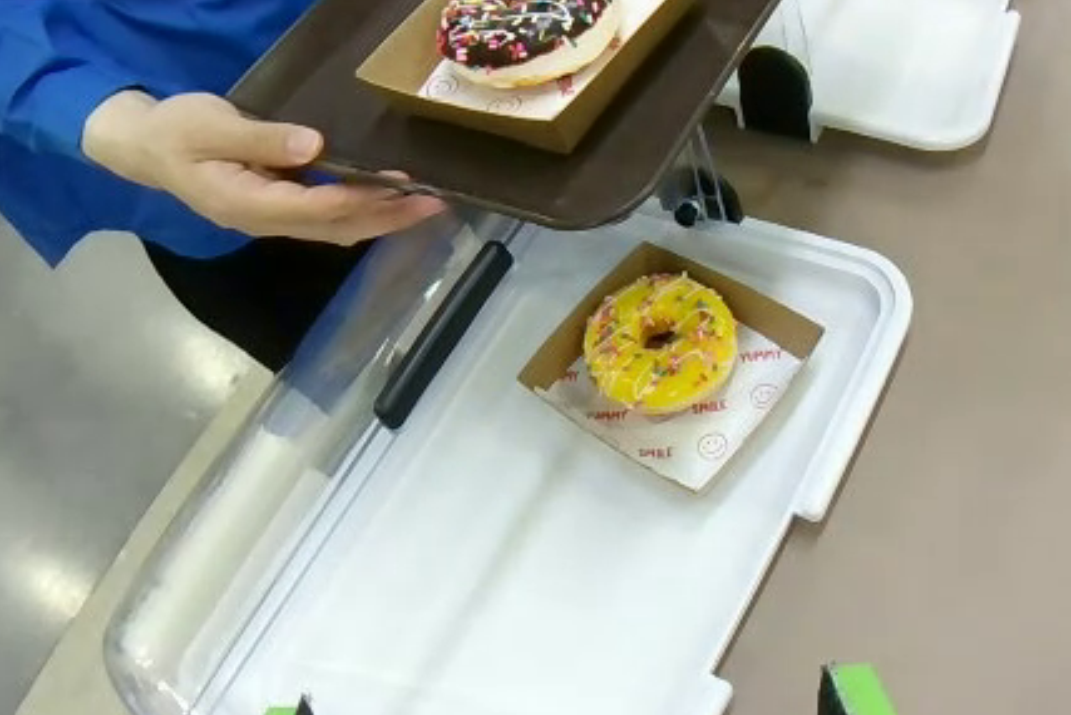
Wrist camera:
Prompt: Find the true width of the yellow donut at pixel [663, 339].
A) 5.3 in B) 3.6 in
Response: B) 3.6 in

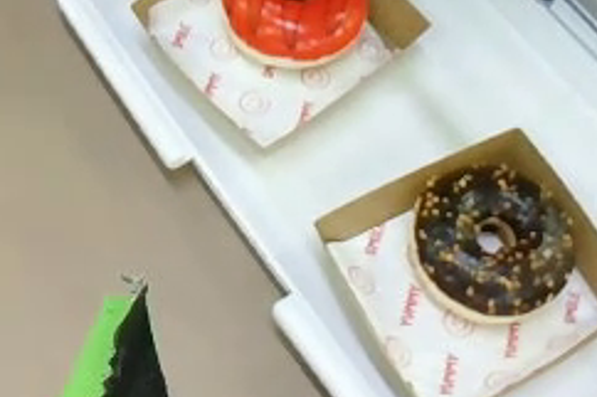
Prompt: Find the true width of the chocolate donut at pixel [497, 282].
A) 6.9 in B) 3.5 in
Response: B) 3.5 in

